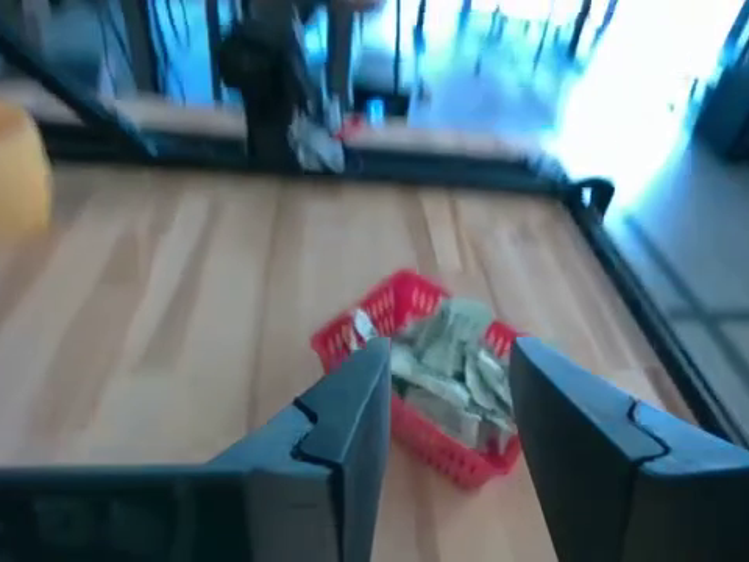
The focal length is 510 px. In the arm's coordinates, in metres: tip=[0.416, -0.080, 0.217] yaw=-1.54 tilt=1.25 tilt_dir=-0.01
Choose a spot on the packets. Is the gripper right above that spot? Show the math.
Packets: pixel (450, 375)
Where the gripper would land: below the picture
Gap right in the picture ≈ 0.034 m
Gap up in the picture ≈ 0.149 m
Picture right, in the arm's axes = (cos(yaw), sin(yaw)) = (cos(-1.54), sin(-1.54)) = (0.031, -1.000)
Picture up, in the arm's axes = (-sin(yaw), cos(yaw)) = (1.000, 0.031)
Move = gap right × picture right + gap up × picture up = 0.034 × (0.031, -1.000) + 0.149 × (1.000, 0.031) = (0.150, -0.029) m
Goal = tip + move = (0.416, -0.080) + (0.150, -0.029) = (0.566, -0.109) m
Length of the move = √(0.150² + (-0.029)²) = 0.153 m
Lined up (within 0.02 m)? 0.153 ≥ 0.02, so no
